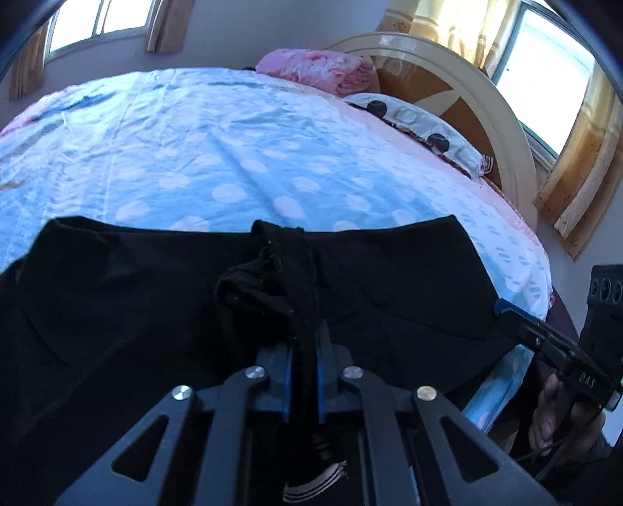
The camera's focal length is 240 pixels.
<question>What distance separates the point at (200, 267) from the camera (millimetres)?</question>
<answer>132</answer>
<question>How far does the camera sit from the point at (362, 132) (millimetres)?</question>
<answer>524</answer>
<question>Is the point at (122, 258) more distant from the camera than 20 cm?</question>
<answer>No.</answer>
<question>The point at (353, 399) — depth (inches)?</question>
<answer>2.6</answer>
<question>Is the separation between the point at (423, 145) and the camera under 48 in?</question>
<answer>Yes.</answer>
